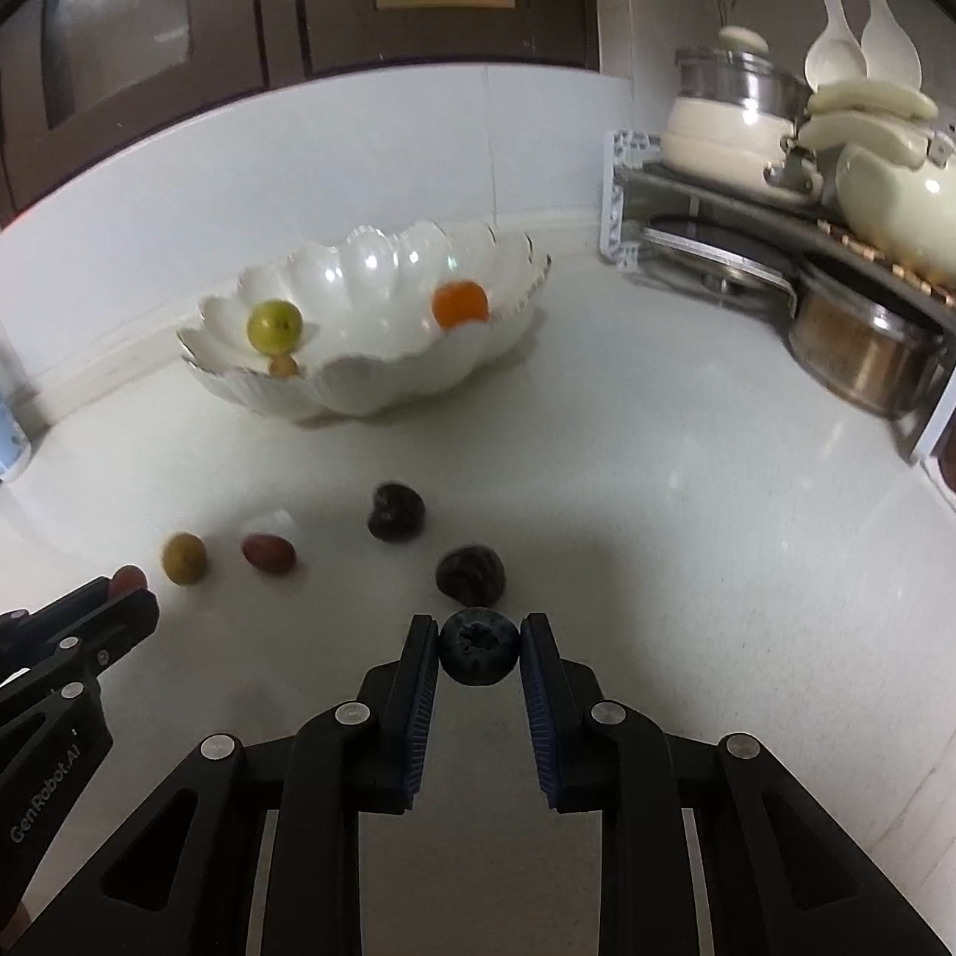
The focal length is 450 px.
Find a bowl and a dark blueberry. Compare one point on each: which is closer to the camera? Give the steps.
Bowl: at (355, 376), depth ≈ 22.0 cm
Dark blueberry: at (478, 638), depth ≈ 11.5 cm
Depths: 11.5 < 22.0
Answer: dark blueberry
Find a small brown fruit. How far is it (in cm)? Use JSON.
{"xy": [265, 552], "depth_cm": 20.4}
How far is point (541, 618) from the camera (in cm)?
11.4
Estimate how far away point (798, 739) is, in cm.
13.6
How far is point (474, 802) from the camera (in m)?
0.139
